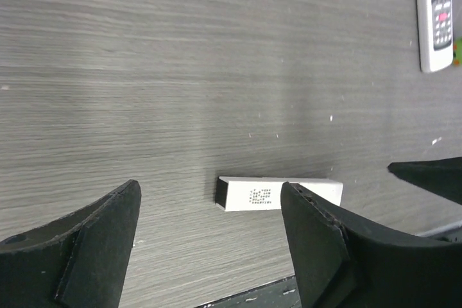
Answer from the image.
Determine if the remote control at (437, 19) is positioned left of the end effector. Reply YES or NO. NO
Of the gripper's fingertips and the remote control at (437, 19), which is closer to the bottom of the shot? the gripper's fingertips
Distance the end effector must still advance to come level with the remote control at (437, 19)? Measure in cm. 29.1 centimeters
